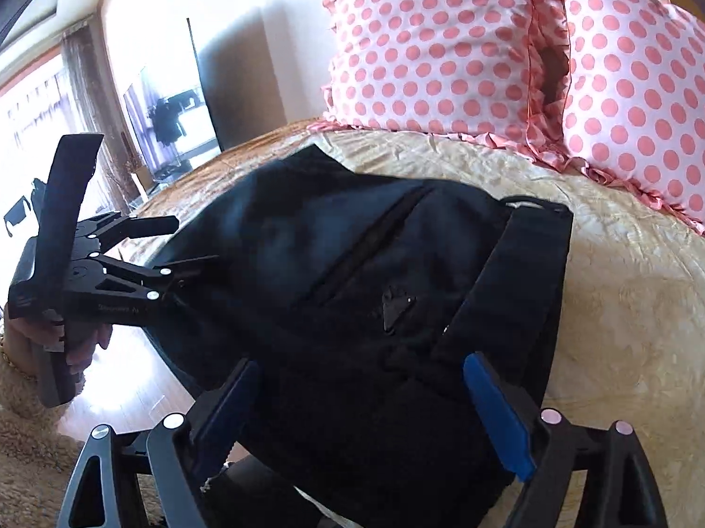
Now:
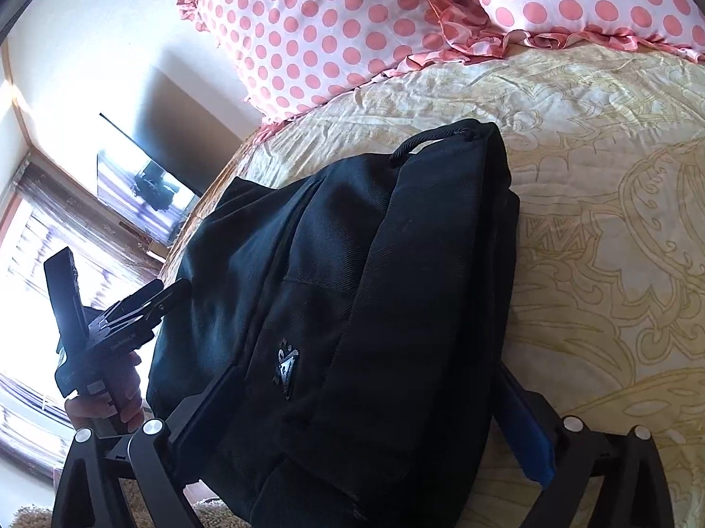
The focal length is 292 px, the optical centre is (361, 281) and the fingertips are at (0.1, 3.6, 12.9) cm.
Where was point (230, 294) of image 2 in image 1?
[305, 229]
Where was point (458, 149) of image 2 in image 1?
[553, 219]
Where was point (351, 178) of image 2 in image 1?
[470, 197]
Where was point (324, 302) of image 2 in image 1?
[446, 270]
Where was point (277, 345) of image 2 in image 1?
[383, 287]
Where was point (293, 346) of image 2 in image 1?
[408, 293]
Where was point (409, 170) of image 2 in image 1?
[519, 214]
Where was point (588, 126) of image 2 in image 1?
[609, 245]
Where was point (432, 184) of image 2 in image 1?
[537, 231]
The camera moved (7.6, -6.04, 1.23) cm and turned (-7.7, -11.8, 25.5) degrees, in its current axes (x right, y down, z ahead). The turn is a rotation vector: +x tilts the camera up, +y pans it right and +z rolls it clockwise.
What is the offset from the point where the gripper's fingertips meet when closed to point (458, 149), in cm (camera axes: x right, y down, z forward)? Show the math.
Match in image 1: (553, 219)
Lens distortion: too large to triangulate
Depth: about 11.2 cm
Right of the camera: about 4.2 cm
Down from the camera: about -5.7 cm
Offset = (right, down, depth) - fingertips = (4.2, -5.7, 11.2) - (0.1, 3.6, 12.9) = (4.1, -9.3, -1.7) cm
Between the fingers? no
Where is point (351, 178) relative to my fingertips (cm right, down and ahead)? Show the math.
Match in image 1: (470, 197)
Lens distortion: small
Corrected for the turn = (470, 197) rotated by (7.7, 11.8, -25.5) degrees = (487, 83)
Disparity in x = 487 - 351 = 136 px
Pixels from centre = 487 - 361 = 126 px
Depth = (focal length * move right - pixels from centre * move ahead) / disparity = (292 * 7.6 - 126 * 1.23) / 136 = (2219.2 - 154.98) / 136 = 2064.22 / 136 = 15.2 cm
Right of the camera: about -0.5 cm
Down from the camera: about -5.6 cm
Offset = (right, down, depth) - fingertips = (-0.5, -5.6, 15.2) - (0.1, 3.6, 12.9) = (-0.6, -9.2, 2.3) cm
Between the fingers? no
